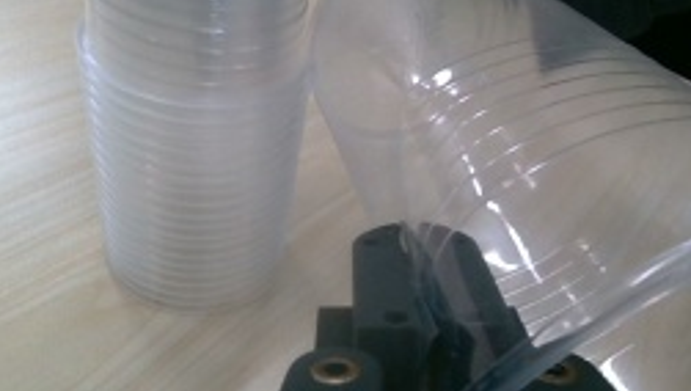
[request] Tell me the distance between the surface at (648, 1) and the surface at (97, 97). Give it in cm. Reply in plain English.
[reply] Around 17.2 cm, point to point.
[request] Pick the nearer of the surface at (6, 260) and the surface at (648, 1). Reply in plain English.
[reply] That's the surface at (648, 1).
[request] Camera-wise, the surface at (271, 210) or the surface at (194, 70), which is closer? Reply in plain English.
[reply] The surface at (194, 70) is closer to the camera.
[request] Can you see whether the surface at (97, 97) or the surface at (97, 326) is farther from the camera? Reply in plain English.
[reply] I'd go with the surface at (97, 326).
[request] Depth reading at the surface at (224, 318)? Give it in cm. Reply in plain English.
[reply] Its depth is about 22.4 cm.
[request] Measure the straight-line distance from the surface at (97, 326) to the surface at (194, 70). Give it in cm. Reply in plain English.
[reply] Best guess: 10.5 cm.
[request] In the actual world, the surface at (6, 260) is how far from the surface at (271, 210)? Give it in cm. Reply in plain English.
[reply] approx 10.5 cm
